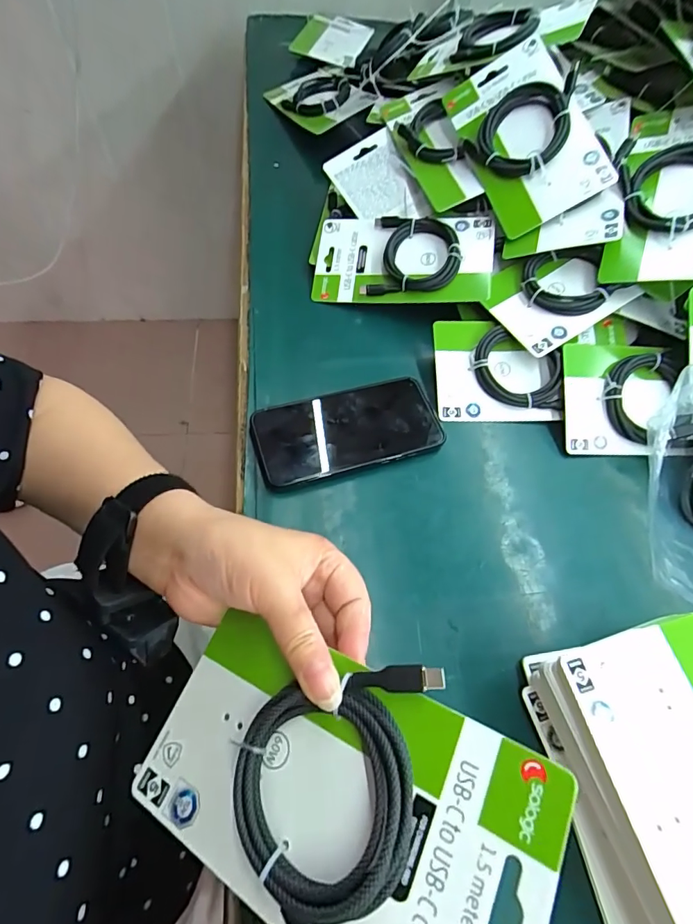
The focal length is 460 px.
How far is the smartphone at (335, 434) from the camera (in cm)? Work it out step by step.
Edge pixels: (256, 455), (433, 411)
Physical span across the line of sight ≈ 15.8 cm
Span in pixels = sqrt((433 - 256)^2 + (455 - 411)^2) = 182 px
Depth = focal length * physical span / span in pixels = 460 * 15.8 / 182 = 39.9 cm
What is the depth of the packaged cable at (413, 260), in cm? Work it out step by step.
Edge pixels: (315, 263), (493, 259)
Physical span across the line of sight ≈ 18.1 cm
Span in pixels = sqrt((493 - 315)^2 + (263 - 259)^2) = 178 px
Depth = focal length * physical span / span in pixels = 460 * 18.1 / 178 = 46.8 cm
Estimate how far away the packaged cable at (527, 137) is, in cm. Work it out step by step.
Edge pixels: (485, 66), (566, 212)
Physical span across the line of sight ≈ 16.2 cm
Span in pixels = sqrt((566 - 485)^2 + (212 - 66)^2) = 167 px
Depth = focal length * physical span / span in pixels = 460 * 16.2 / 167 = 44.6 cm
